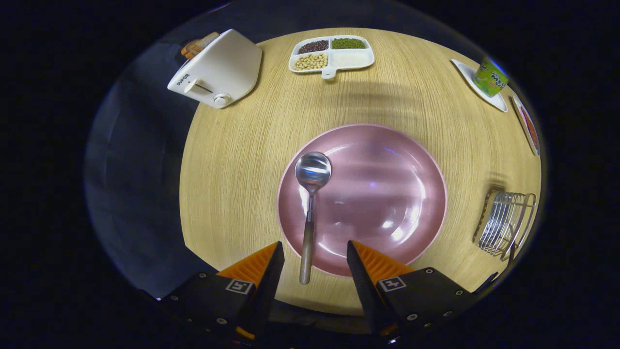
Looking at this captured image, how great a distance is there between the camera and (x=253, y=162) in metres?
0.258

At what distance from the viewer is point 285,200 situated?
20.8 cm

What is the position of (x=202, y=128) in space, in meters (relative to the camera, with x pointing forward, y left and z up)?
(0.321, 0.294, 0.158)

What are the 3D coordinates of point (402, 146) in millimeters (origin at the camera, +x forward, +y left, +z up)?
(167, -107, 48)

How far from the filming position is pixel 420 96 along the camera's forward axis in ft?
0.557

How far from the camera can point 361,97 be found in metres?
0.201

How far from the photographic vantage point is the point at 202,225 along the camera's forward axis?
319 mm

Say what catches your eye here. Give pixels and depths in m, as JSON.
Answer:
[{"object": "pink plate", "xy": [378, 194], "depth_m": 0.189}, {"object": "spoon", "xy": [310, 208], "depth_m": 0.208}, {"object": "round wooden table", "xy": [232, 160], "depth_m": 0.275}]

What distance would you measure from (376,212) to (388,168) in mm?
65

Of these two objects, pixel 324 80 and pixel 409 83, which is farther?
pixel 324 80

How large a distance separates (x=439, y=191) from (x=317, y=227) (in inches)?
6.64

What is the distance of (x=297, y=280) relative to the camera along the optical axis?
237mm

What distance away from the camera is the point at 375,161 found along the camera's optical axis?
18.8 cm

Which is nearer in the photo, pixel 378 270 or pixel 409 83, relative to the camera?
pixel 378 270

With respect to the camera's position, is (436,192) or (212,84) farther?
(212,84)

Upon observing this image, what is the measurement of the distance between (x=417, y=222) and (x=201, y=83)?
408 millimetres

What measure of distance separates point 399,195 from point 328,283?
202mm

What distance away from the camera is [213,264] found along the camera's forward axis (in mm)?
325
